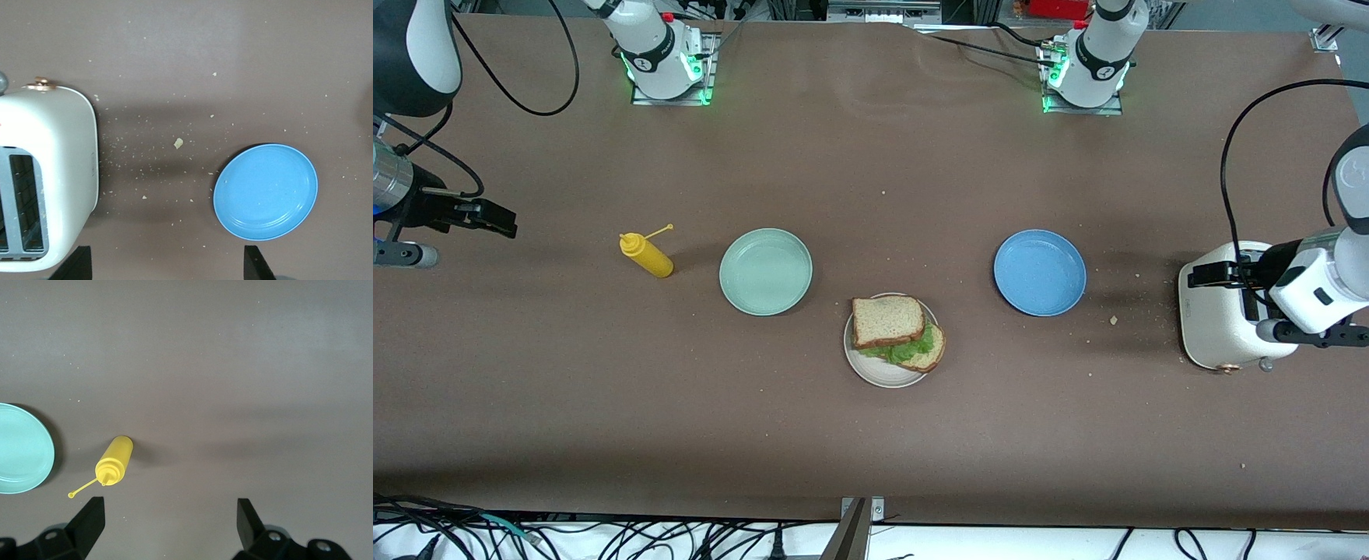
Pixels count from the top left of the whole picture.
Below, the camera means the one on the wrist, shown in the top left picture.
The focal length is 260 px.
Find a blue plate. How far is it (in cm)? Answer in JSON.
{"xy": [267, 191], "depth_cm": 49.7}
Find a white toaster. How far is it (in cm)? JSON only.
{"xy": [30, 184], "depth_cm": 32.7}
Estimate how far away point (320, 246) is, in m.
0.553
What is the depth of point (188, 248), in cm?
52.8
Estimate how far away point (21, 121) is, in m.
0.271
